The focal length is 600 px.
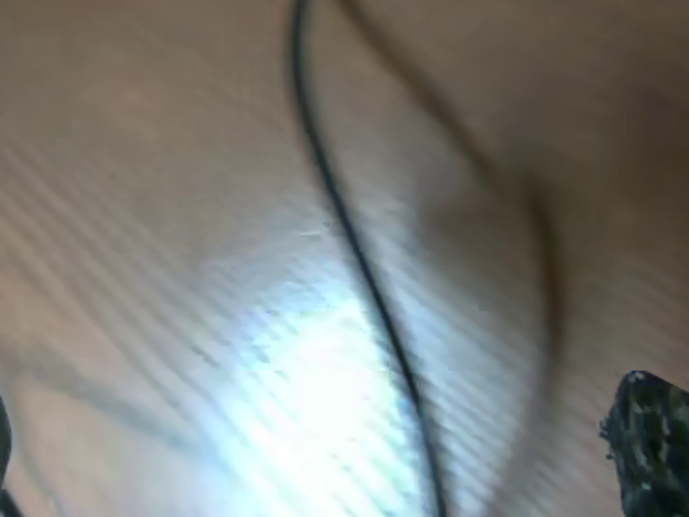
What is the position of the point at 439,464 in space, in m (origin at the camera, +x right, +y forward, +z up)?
(0.025, 0.166, -0.055)

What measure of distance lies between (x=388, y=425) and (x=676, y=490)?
0.091 metres

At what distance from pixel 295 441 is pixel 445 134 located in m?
0.099

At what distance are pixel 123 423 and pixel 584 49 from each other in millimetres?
182

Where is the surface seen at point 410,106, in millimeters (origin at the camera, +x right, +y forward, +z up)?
(17, 160, 40)

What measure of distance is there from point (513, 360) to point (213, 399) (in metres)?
0.093

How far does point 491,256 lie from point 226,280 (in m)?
0.080

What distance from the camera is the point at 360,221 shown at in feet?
0.550

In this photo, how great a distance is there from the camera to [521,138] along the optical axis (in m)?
0.151

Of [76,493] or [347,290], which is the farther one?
[76,493]

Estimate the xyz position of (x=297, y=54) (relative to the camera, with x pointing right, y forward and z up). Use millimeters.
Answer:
(-14, 170, 59)

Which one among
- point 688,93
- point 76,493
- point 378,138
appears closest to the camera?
point 688,93

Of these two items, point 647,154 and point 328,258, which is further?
point 328,258

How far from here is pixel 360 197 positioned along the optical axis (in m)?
0.167

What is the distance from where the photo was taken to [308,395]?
0.179m

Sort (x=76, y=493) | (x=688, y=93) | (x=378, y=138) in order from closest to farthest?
(x=688, y=93)
(x=378, y=138)
(x=76, y=493)

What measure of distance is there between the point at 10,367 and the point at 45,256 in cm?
4.9

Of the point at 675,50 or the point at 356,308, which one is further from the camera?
the point at 356,308

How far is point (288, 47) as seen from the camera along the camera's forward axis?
171mm

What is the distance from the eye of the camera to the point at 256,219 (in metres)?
0.180

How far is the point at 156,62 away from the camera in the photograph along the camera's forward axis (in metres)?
0.188

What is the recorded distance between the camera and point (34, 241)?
0.215 meters

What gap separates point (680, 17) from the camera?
13.6 cm
